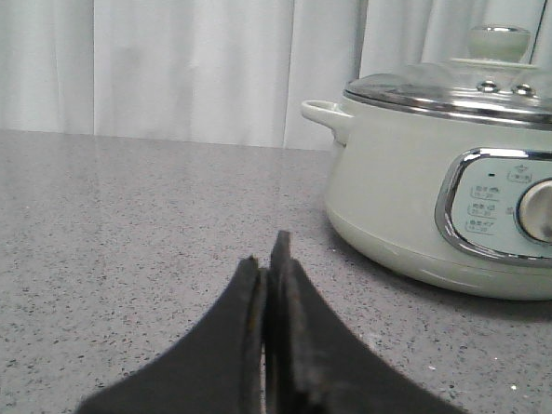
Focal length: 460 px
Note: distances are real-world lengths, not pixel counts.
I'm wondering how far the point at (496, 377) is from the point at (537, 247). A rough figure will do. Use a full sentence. Measured point to point, the point at (537, 247) and the point at (496, 377) are 9 centimetres apart.
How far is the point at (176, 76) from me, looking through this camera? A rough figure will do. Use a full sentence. The distance from the camera to the point at (176, 76) is 73 centimetres.
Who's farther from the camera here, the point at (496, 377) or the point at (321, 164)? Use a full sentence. Looking at the point at (496, 377) and the point at (321, 164), the one further back is the point at (321, 164).
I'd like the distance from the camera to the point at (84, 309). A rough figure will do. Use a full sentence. The scene depth at the point at (84, 309) is 29 centimetres.
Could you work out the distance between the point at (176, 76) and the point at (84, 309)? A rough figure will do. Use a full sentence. The point at (176, 76) and the point at (84, 309) sit about 52 centimetres from each other.
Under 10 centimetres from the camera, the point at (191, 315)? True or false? False
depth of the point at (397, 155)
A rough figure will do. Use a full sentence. Measured from the camera, the point at (397, 155) is 32 centimetres away.
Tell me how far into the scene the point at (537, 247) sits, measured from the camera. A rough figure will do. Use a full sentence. The estimated depth of the point at (537, 247) from the camera is 29 centimetres.
